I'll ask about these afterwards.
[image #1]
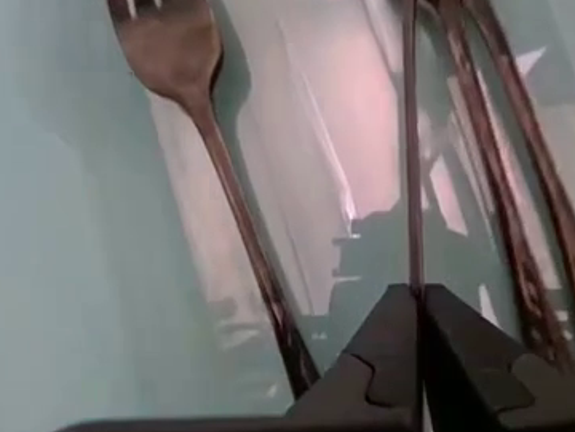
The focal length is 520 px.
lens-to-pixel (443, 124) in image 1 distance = 14 centimetres
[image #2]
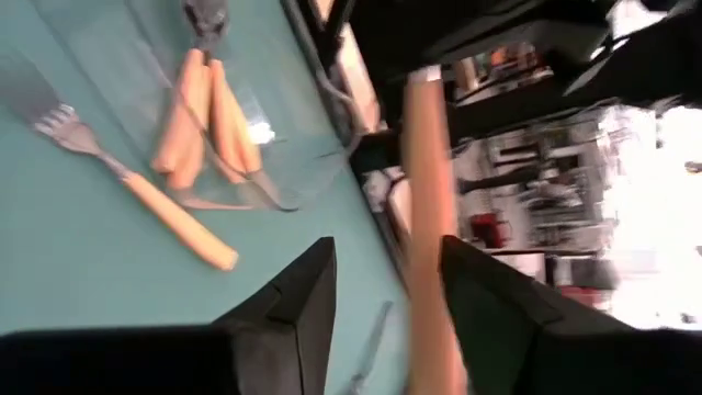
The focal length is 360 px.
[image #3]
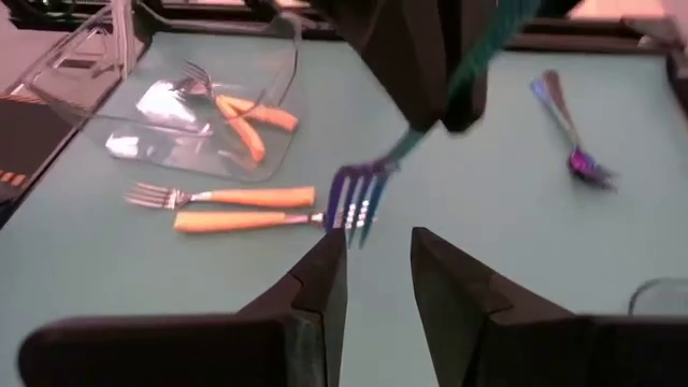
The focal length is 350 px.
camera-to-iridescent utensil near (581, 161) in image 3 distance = 36 centimetres
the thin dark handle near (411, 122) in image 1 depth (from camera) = 14 centimetres
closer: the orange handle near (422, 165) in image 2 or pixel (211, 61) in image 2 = the orange handle near (422, 165) in image 2
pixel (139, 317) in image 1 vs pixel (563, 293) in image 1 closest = pixel (563, 293) in image 1
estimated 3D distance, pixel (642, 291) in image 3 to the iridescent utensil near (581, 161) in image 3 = 14 centimetres
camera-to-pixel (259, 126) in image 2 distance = 39 centimetres
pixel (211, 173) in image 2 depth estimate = 32 centimetres
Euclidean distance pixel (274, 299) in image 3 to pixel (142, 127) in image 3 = 45 centimetres
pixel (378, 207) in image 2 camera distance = 58 centimetres
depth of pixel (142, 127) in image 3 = 44 centimetres
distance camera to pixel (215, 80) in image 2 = 32 centimetres
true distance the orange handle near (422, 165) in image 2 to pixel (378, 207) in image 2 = 45 centimetres
